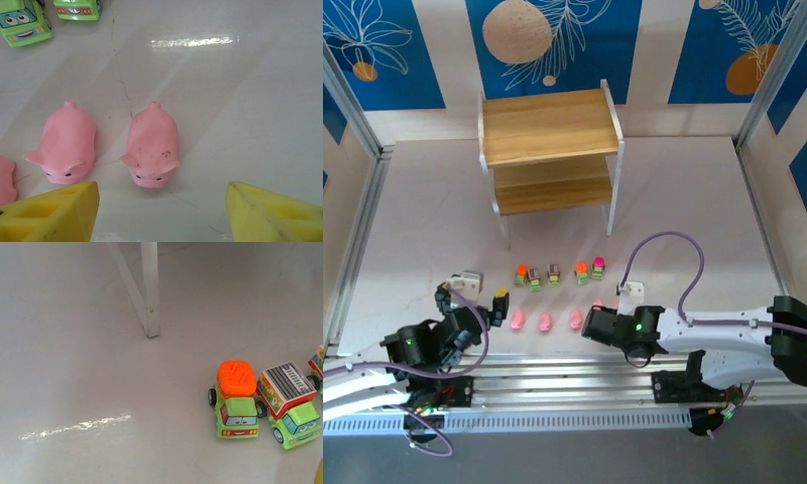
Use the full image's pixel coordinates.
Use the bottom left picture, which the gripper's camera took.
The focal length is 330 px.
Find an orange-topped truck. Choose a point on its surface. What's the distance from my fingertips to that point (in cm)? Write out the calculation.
Where the fingertips would meet: at (149, 474), depth ≈ 9.4 cm
Orange-topped truck: at (238, 399), depth ≈ 22.4 cm
Ahead = object depth - fingertip depth = 22.4 - 9.4 = 13.0 cm
Right of the fingertips ≈ 6.2 cm
Down from the fingertips ≈ -0.3 cm
Straight-line distance = √(ahead² + right² + down²) = √(13.0² + 6.2² + (-0.3)²) = 14.4 cm
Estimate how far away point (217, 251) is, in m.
0.39
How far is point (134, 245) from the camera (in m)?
0.40
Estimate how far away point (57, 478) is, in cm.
22.5
